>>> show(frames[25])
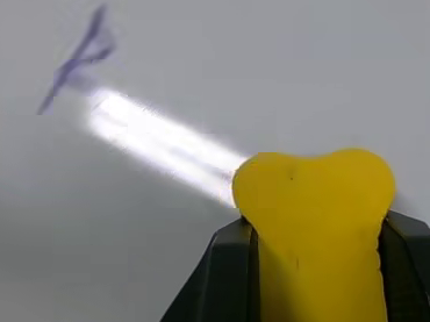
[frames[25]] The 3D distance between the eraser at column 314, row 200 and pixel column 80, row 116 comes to 7 centimetres.
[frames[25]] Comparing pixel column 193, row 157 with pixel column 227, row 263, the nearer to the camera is pixel column 227, row 263.
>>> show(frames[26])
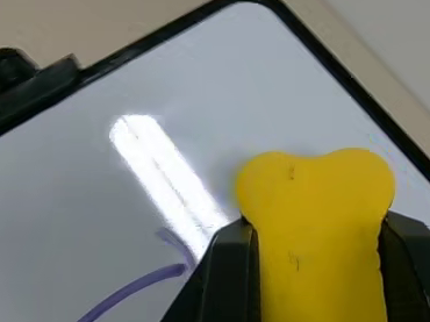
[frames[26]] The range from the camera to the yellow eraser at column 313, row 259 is 9 centimetres.
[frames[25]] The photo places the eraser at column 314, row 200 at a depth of 9 centimetres.
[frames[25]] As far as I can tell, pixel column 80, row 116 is 13 centimetres from the camera.
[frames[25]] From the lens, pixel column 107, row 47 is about 14 centimetres away.
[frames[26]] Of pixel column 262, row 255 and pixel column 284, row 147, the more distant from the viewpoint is pixel column 284, row 147.
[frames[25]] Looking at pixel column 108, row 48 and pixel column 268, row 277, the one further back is pixel column 108, row 48.
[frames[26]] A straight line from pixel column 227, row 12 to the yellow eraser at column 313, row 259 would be 8 centimetres long.
